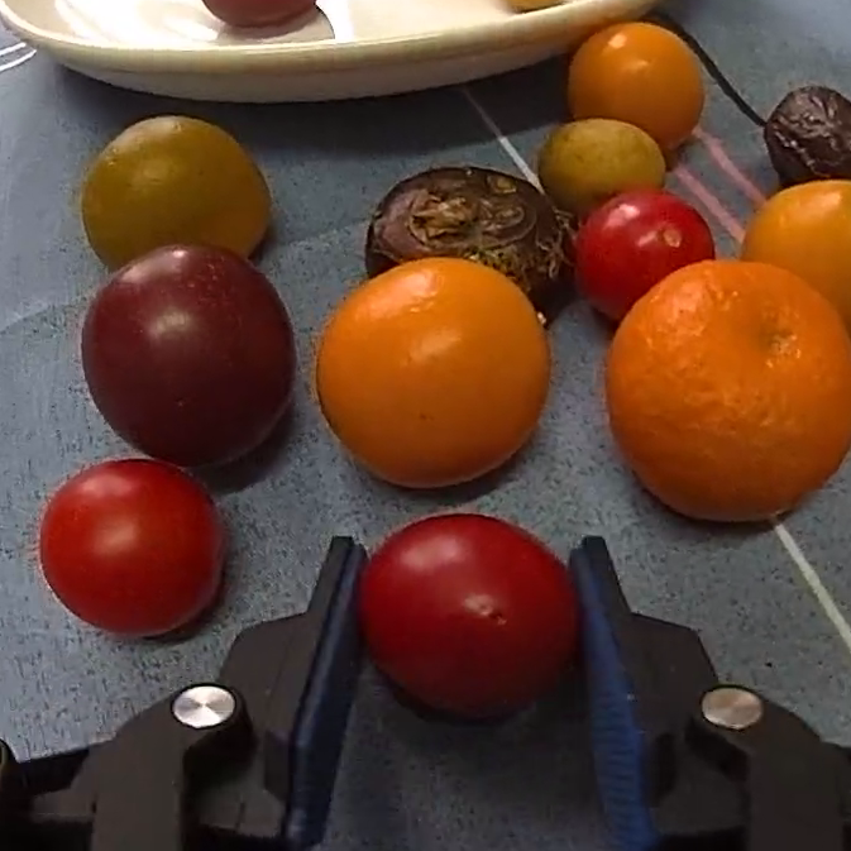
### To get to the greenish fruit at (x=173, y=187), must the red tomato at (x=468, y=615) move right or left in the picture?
left

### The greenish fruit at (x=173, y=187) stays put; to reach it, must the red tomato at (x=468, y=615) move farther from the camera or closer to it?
farther

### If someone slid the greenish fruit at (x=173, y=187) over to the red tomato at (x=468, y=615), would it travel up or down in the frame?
down

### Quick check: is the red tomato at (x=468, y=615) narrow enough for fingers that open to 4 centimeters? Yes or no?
yes

